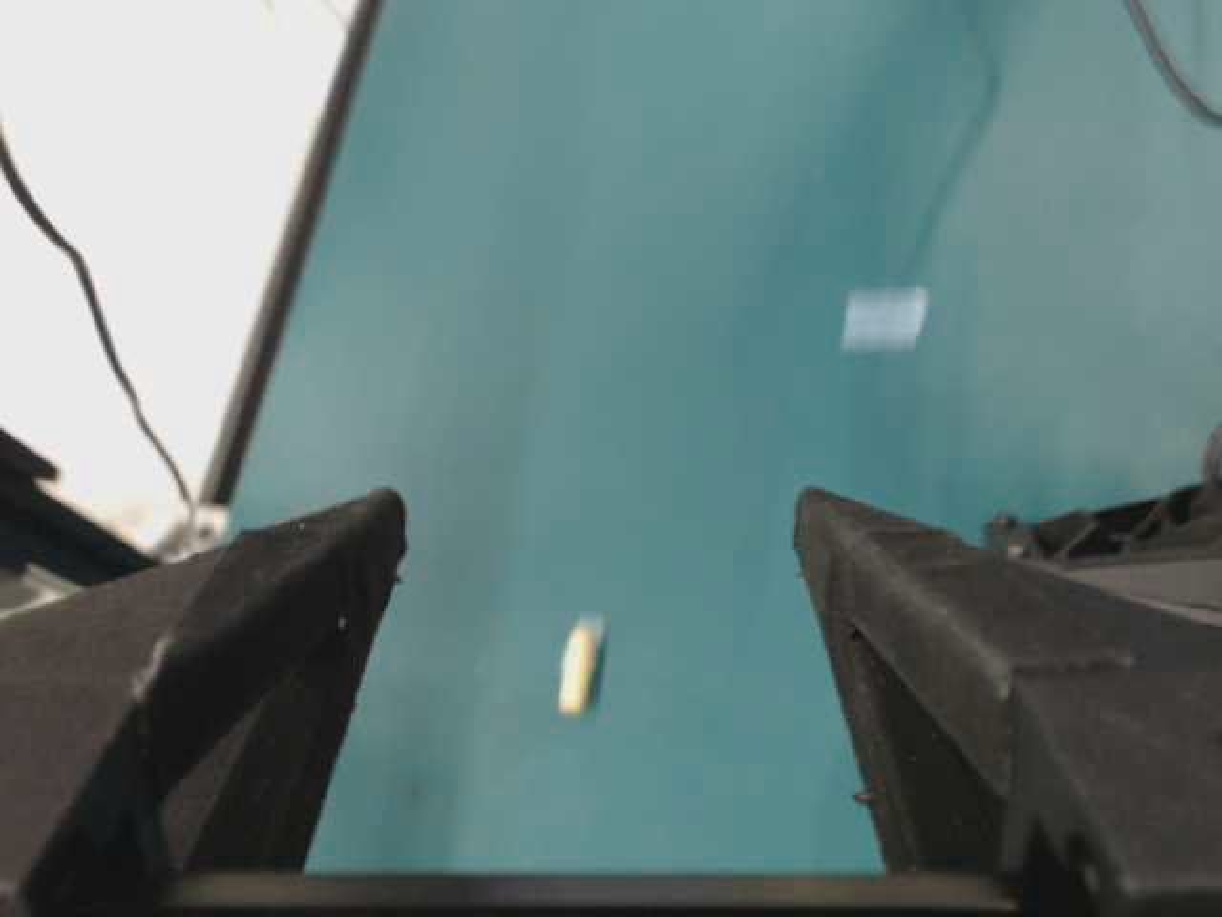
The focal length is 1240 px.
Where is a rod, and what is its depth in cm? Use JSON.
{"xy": [583, 665], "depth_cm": 39.7}
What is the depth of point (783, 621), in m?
0.399
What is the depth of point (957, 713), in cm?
11.1
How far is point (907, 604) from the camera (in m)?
0.119
